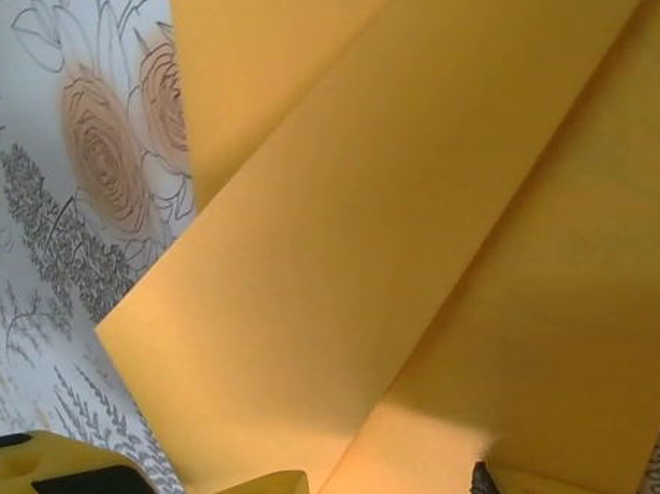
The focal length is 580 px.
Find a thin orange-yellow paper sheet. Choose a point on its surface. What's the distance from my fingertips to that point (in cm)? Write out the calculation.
Where the fingertips would meet: pixel (395, 493), depth ≈ 9.3 cm
Thin orange-yellow paper sheet: pixel (257, 344), depth ≈ 10.6 cm
Ahead = object depth - fingertip depth = 10.6 - 9.3 = 1.3 cm
Right of the fingertips ≈ -2.5 cm
Down from the fingertips ≈ -2.3 cm
Straight-line distance = sqrt(ahead^2 + right^2 + down^2) = sqrt(1.3^2 + (-2.5)^2 + (-2.3)^2) = 3.6 cm
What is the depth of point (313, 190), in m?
0.086
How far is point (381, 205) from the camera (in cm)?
8.2
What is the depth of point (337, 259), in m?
0.090
